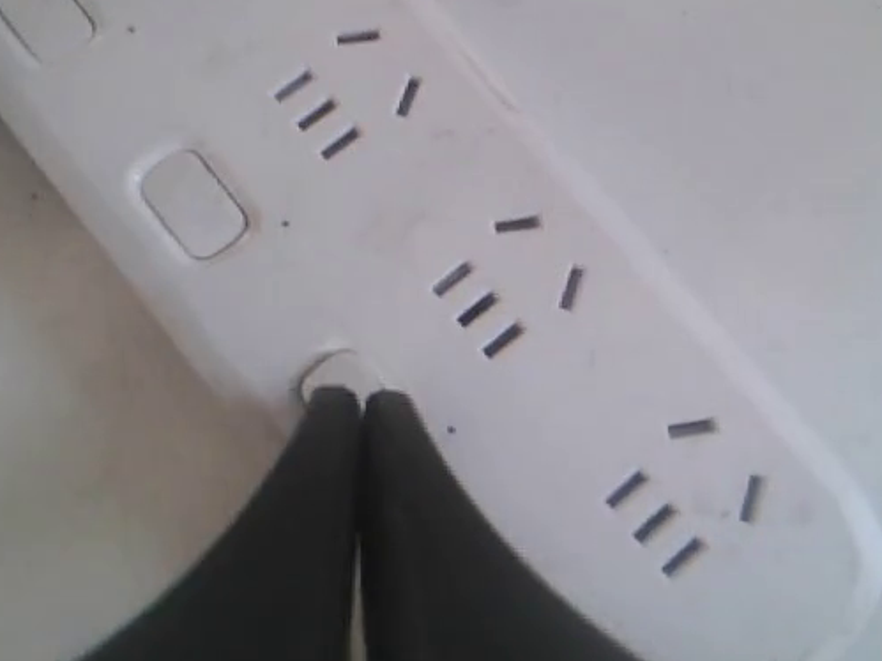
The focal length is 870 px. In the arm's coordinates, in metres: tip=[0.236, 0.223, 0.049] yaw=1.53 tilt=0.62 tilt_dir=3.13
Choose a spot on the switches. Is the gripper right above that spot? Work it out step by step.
Switches: at (197, 205)
Going straight down, the gripper lands at: (365, 500)
Offset right in the image ~ -0.028 m
Offset up in the image ~ 0.046 m
Image right, in the arm's axes = (cos(yaw), sin(yaw)) = (cos(1.53), sin(1.53)) = (0.041, 0.999)
Image up, in the arm's axes = (-sin(yaw), cos(yaw)) = (-0.999, 0.041)
Move = offset right * image right + offset up * image up = -0.028 * (0.041, 0.999) + 0.046 * (-0.999, 0.041) = (-0.047, -0.026) m
Target = tip + move = (0.236, 0.223) + (-0.047, -0.026) = (0.189, 0.197) m
Length of the move = sqrt((-0.047)**2 + (-0.026)**2) = 0.054 m
Lined up (within 0.02 m)? 0.054 >= 0.02, so no
